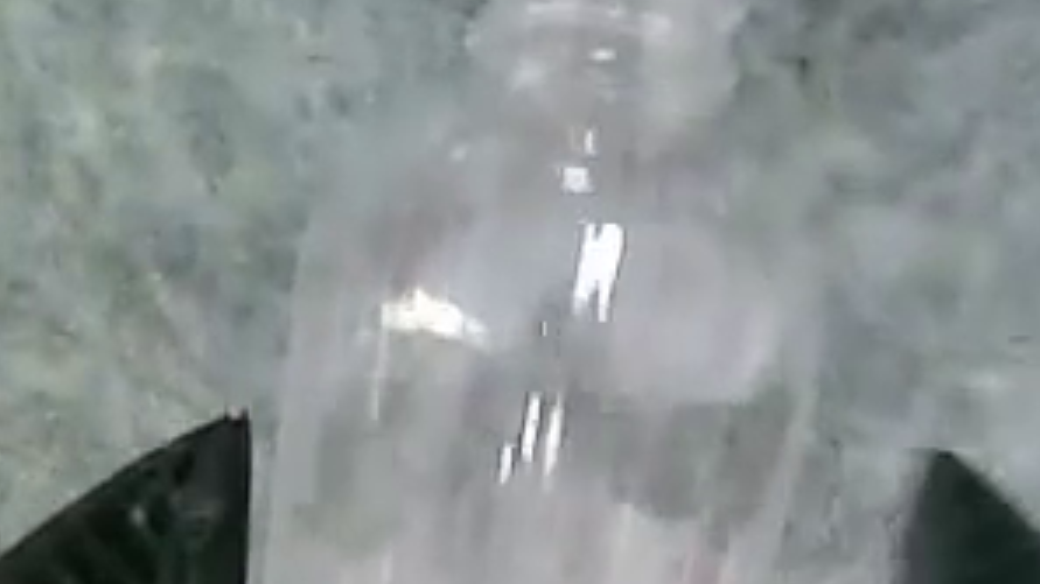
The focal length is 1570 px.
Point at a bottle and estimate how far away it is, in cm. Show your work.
Location: (544, 417)
Edge pixels: (280, 442), (778, 520)
Apparent size = √((778 − 280)² + (520 − 442)²) = 504 px
True size ≈ 5.0 cm
Distance from the camera = focal length × true size / apparent size = 1570 × 5.0 / 504 = 15.6 cm
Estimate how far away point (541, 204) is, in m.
0.143
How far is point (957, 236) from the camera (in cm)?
14.4
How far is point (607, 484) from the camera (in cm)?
15.0
